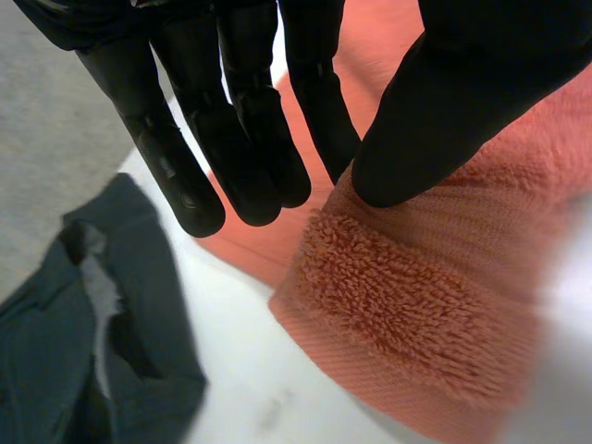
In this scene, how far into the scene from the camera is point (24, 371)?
12.86 inches

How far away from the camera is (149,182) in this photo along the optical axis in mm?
480

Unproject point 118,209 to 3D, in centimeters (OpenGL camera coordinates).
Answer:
(-22.0, 1.9, -44.6)

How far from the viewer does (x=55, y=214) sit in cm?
60.6

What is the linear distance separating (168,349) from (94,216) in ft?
0.889

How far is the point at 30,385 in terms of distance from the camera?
0.314m

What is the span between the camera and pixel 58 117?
22.43 inches

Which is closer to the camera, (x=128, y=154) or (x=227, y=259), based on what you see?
(x=227, y=259)

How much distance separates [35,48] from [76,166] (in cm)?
17.8

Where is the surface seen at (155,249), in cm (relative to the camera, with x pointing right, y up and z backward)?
(-13.7, -2.4, -35.3)

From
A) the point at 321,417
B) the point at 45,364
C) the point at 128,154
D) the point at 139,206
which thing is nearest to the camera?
the point at 321,417

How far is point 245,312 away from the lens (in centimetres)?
24.7

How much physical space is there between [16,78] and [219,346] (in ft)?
1.797

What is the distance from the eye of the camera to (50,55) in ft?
1.780

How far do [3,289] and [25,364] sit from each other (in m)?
0.352

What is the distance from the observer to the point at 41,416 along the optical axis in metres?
0.290

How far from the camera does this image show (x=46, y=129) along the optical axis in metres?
0.566

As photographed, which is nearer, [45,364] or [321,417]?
[321,417]

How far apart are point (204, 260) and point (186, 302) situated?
0.037 m

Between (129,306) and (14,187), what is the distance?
0.407 meters

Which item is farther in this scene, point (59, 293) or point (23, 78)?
point (23, 78)

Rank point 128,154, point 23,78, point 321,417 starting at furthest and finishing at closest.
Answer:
point 128,154 → point 23,78 → point 321,417

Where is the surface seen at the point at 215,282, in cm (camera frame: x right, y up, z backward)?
(-6.3, -4.4, -27.9)
